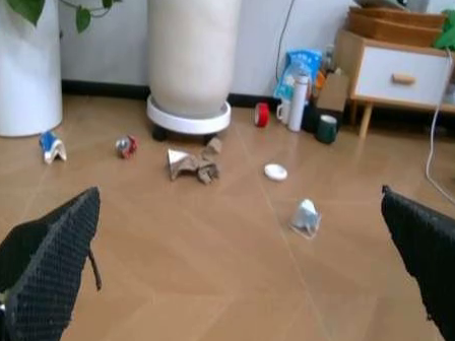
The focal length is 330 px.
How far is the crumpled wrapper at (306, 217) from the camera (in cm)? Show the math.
Real size ≈ 8.2 cm
Opposite edges: (295, 212), (319, 224)
Size in the image = √((319 − 295)² + (224 − 212)²) = 27 px
Depth = focal length × real size ÷ size in the image = 330 × 8.2 ÷ 27 = 100.2 cm
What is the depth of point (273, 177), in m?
1.317
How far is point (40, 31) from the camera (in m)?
1.285
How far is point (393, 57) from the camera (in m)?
1.618
